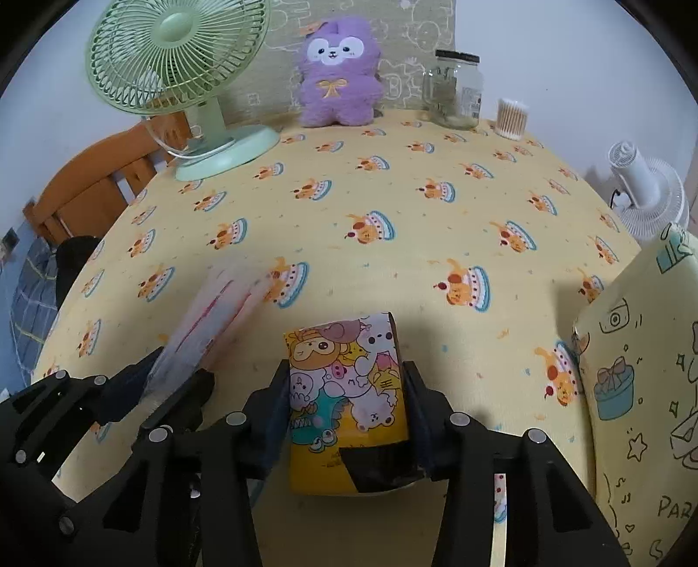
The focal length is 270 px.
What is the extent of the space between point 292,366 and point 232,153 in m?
0.331

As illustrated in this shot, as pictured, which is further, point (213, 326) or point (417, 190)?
point (417, 190)

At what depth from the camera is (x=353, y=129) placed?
0.351m

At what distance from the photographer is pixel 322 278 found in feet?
0.559

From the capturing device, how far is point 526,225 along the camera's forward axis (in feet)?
0.631

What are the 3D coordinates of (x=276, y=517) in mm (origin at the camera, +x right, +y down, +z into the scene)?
(-31, 98, 88)

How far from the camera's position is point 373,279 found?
0.166 metres

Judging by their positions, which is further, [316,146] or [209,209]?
[316,146]

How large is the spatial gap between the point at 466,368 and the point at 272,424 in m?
0.098

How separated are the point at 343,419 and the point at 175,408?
0.073 metres

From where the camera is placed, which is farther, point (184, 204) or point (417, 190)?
point (184, 204)

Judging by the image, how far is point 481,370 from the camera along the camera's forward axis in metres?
0.124

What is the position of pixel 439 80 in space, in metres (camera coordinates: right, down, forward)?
(0.145, -0.345, 0.297)

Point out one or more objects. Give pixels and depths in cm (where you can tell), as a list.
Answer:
- yellow cartoon-print tissue pack (347, 393): 9.8 cm
- yellow printed bag (646, 393)
- white fan (650, 192)

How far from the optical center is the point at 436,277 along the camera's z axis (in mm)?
164

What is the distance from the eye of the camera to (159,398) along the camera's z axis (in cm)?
10.7

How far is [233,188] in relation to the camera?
0.865ft

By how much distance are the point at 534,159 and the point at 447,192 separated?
226 millimetres
